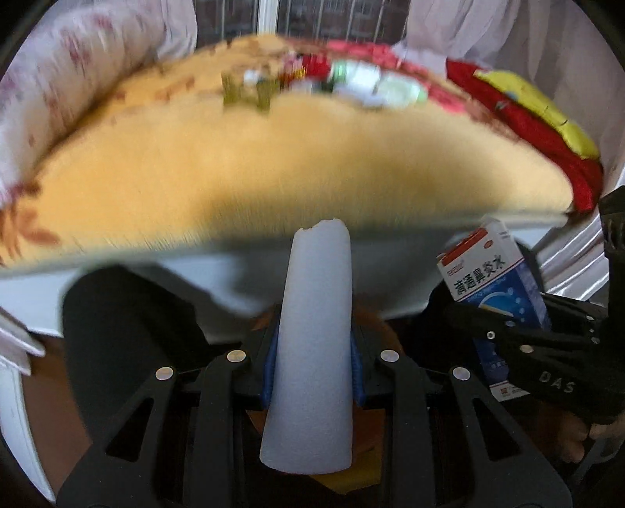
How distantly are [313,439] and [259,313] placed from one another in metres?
0.317

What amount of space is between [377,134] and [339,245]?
0.110 meters

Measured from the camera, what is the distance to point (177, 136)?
145 mm

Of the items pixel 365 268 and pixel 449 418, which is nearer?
pixel 449 418

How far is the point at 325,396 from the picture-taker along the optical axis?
67 millimetres

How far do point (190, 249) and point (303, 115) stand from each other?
135 millimetres

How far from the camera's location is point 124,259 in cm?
14.5

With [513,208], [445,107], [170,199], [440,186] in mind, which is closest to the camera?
[170,199]

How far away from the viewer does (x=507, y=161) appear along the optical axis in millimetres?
200

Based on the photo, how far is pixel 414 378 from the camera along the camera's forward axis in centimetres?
6.3

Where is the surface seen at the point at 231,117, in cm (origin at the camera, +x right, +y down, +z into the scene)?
(-6.7, -11.1, 16.4)

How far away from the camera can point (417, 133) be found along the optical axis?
0.585ft

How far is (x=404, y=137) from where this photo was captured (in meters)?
0.171

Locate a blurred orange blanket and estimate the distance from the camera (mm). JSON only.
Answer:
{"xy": [274, 164], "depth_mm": 145}

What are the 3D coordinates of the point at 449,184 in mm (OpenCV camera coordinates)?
(112, -58, 171)

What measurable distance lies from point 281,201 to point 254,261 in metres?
0.107

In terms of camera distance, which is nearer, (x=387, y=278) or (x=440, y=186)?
(x=440, y=186)

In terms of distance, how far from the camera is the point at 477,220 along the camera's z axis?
208 millimetres
